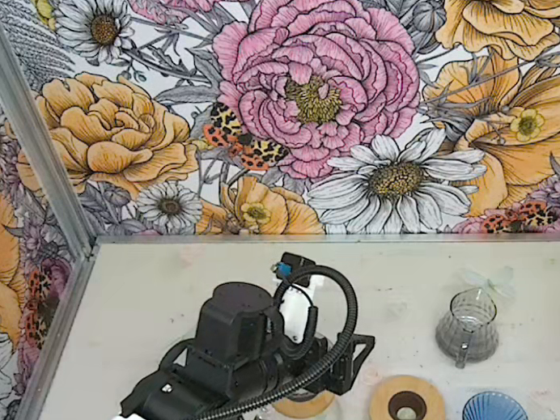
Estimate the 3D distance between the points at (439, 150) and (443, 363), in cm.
38.8
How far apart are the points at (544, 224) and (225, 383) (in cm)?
89.6
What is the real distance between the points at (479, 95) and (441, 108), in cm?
6.6
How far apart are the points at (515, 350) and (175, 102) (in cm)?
72.8
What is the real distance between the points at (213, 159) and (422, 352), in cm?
52.1
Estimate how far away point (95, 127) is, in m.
1.079
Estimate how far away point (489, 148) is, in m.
1.125
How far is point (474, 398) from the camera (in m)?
0.924
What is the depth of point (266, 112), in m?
1.064
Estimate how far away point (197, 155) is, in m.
1.128
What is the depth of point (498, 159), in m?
1.137
